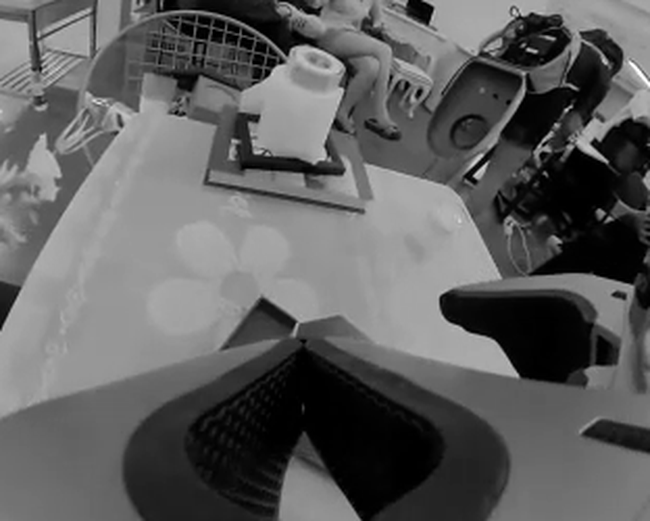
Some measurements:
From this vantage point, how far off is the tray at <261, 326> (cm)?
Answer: About 30.2 cm
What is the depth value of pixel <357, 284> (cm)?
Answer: About 38.3 cm
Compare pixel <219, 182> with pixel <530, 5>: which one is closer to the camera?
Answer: Pixel <219, 182>
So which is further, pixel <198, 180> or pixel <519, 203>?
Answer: Pixel <519, 203>
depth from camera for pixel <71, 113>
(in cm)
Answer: About 115.2 cm
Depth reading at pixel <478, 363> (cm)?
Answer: About 38.1 cm
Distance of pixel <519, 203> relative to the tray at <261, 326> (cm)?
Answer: About 224.2 cm
